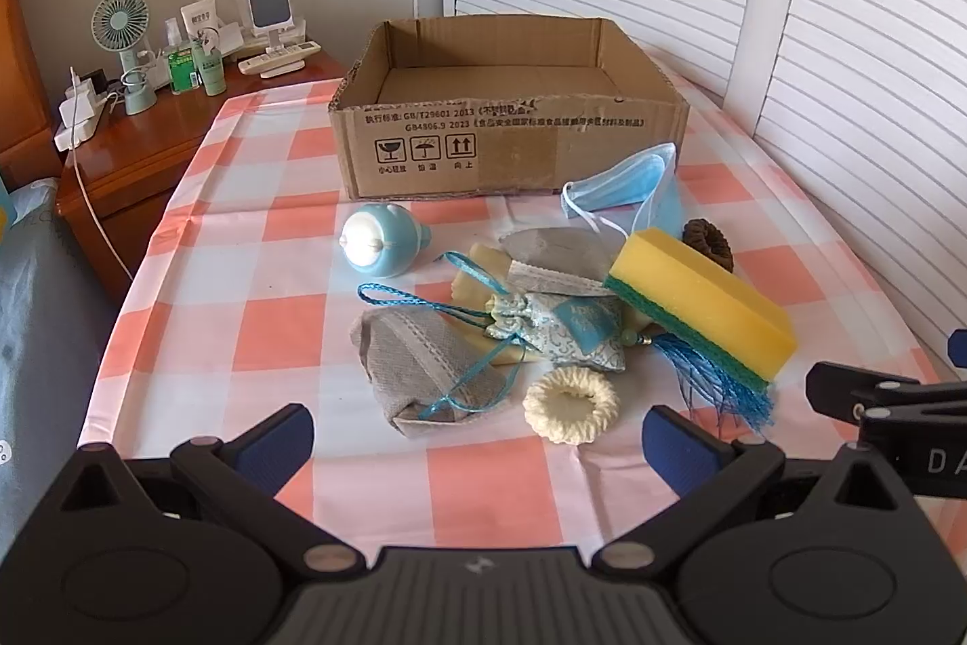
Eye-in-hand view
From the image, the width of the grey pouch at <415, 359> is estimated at 0.052m.
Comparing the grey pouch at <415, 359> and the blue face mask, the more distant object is the blue face mask.
